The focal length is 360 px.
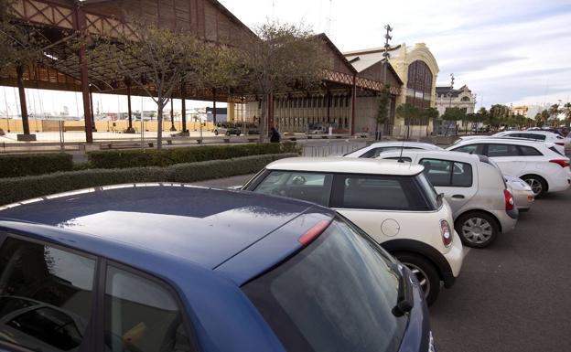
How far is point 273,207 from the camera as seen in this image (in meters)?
2.09

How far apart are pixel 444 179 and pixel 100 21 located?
20.6 meters

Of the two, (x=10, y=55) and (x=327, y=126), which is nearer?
(x=10, y=55)

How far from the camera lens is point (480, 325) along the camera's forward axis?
12.0ft

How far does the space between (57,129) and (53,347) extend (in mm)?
59735

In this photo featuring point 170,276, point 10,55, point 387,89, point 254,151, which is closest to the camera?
point 170,276

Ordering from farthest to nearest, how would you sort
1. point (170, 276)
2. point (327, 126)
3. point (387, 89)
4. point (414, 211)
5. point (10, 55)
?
1. point (327, 126)
2. point (387, 89)
3. point (10, 55)
4. point (414, 211)
5. point (170, 276)

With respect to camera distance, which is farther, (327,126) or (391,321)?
(327,126)

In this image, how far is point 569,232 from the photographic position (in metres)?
6.77

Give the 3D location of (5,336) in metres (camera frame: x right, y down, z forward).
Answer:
(-1.22, 0.70, 1.58)

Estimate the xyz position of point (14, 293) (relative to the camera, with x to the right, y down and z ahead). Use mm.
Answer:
(-1299, 561, 1724)

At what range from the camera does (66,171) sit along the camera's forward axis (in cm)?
965

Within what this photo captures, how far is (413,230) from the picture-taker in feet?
12.0

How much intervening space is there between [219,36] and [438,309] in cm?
2375

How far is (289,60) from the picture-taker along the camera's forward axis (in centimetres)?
1841

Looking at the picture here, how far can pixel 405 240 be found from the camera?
12.0 ft

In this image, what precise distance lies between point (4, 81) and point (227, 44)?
3215 centimetres

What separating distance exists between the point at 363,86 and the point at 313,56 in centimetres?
2460

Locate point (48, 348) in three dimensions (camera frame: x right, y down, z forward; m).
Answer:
(-0.97, 0.71, 1.47)

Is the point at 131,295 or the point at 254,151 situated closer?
the point at 131,295

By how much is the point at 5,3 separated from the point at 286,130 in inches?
2093

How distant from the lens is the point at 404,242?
3645mm

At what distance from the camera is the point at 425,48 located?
57.1m
